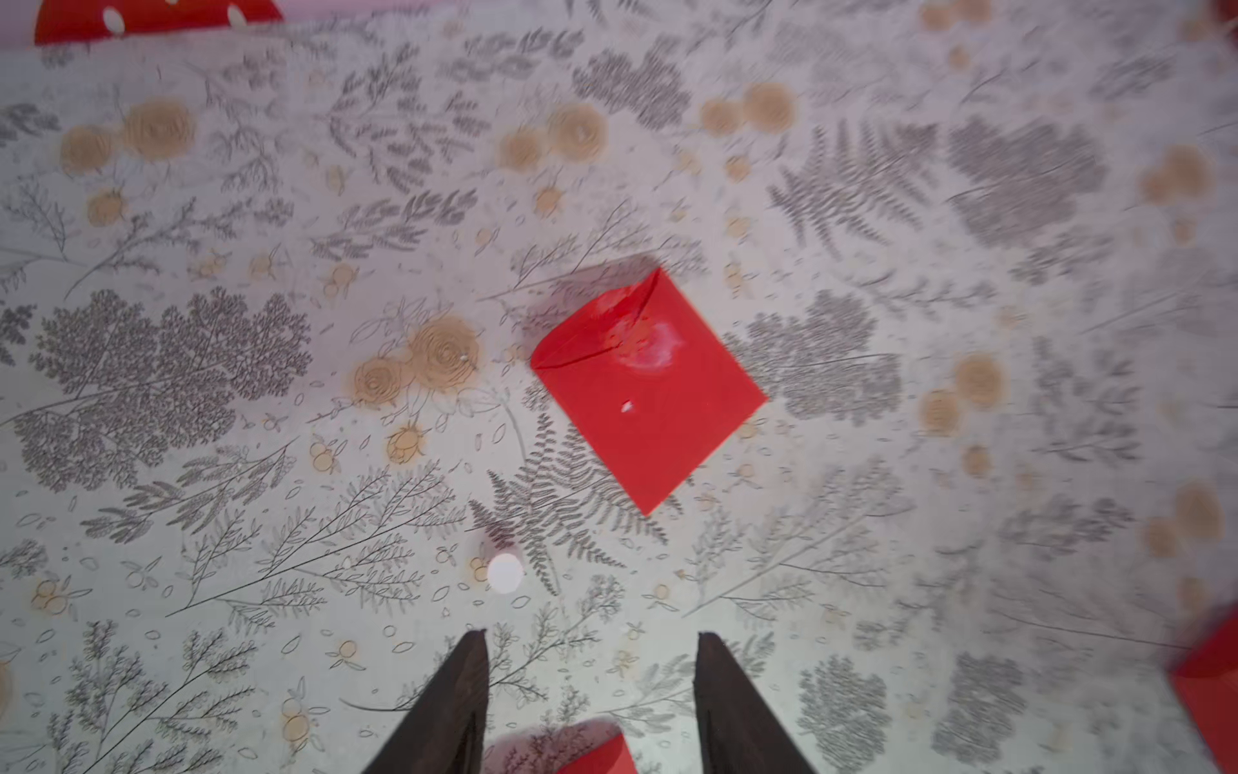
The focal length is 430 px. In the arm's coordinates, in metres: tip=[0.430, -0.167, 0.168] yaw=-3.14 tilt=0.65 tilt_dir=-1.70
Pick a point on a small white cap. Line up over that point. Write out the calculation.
Small white cap: pixel (504, 571)
Spot straight below the gripper: (577, 547)
Gap right in the image ≈ -0.039 m
Gap up in the image ≈ -0.011 m
Image right, in the arm's axes = (cos(yaw), sin(yaw)) = (cos(-3.14), sin(-3.14)) = (-1.000, -0.002)
Image up, in the arm's axes = (-sin(yaw), cos(yaw)) = (0.002, -1.000)
Move = gap right · image right + gap up · image up = -0.039 · (-1.000, -0.002) + (-0.011) · (0.002, -1.000) = (0.039, 0.011) m
Goal = tip + move = (0.430, -0.167) + (0.039, 0.011) = (0.469, -0.156) m
Length of the move = √(0.039² + 0.011²) = 0.041 m
Lined up before moving (within 0.02 m)? 0.041 ≥ 0.02, so no
